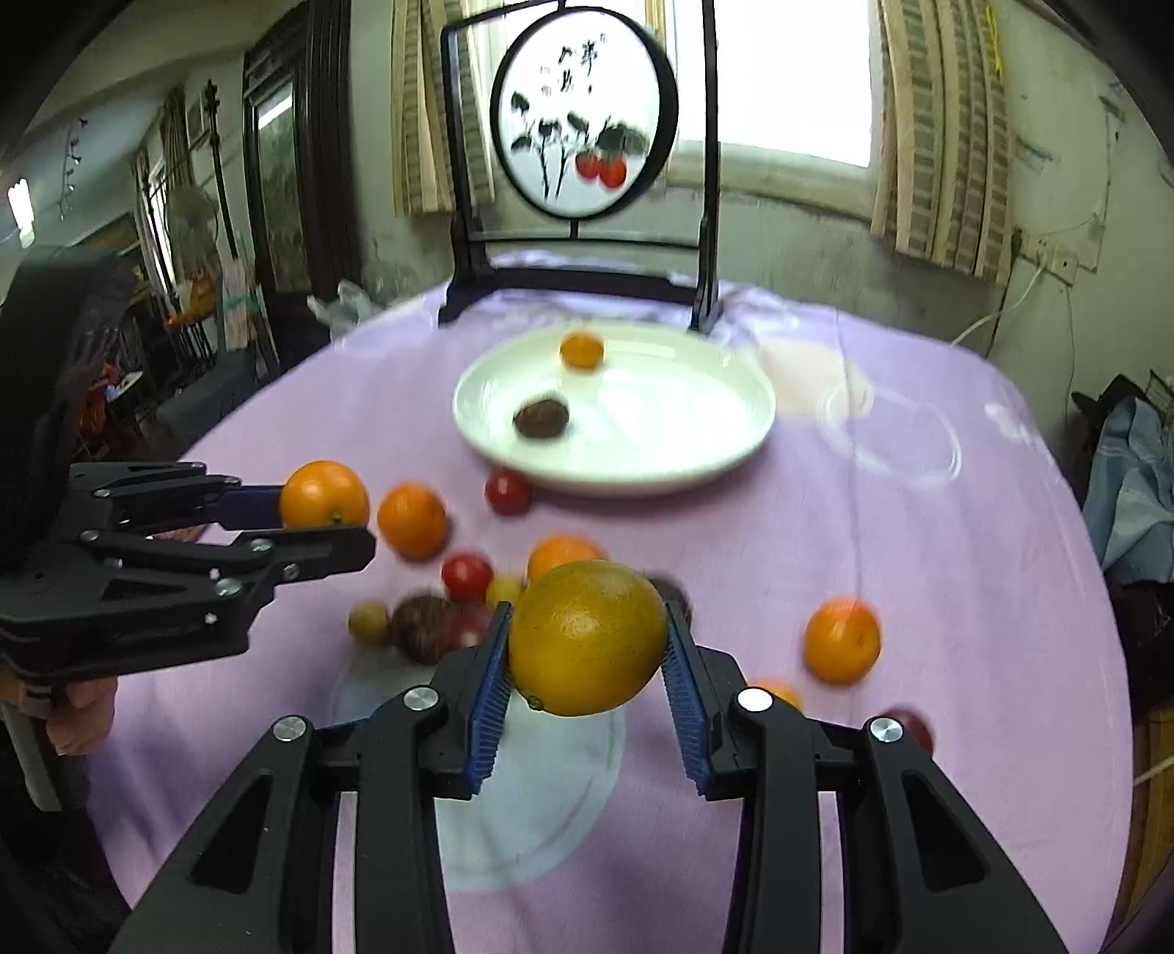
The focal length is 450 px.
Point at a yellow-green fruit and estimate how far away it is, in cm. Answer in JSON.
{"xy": [588, 634], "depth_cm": 9.6}
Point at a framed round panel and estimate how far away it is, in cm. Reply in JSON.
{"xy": [582, 111], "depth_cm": 37.1}
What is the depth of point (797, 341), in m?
0.455
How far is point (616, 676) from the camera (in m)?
0.095
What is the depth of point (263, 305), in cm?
140.3
